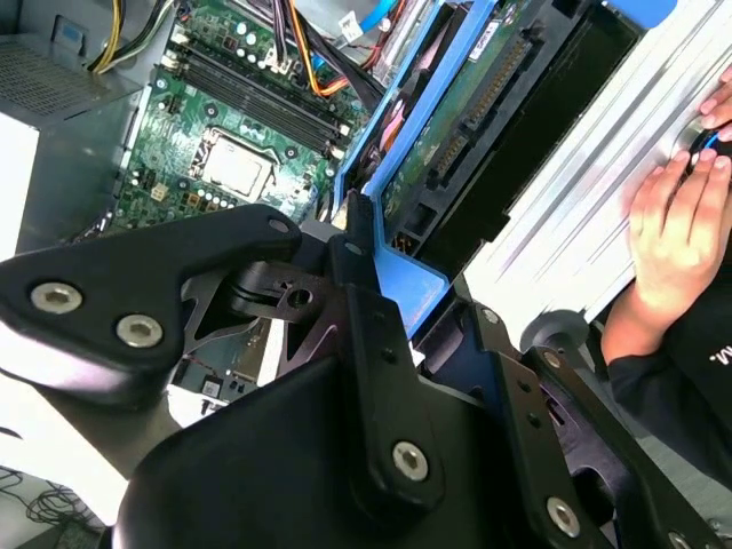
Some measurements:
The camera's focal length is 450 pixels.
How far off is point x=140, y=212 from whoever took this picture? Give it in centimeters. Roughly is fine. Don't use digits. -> forty-three centimetres
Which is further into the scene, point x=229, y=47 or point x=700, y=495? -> point x=700, y=495
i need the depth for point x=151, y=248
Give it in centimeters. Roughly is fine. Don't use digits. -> eight centimetres
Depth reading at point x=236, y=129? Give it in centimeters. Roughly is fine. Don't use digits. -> thirty-nine centimetres
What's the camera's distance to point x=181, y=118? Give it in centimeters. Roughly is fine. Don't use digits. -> thirty-nine centimetres
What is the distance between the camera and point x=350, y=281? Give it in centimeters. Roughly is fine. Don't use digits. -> ten centimetres
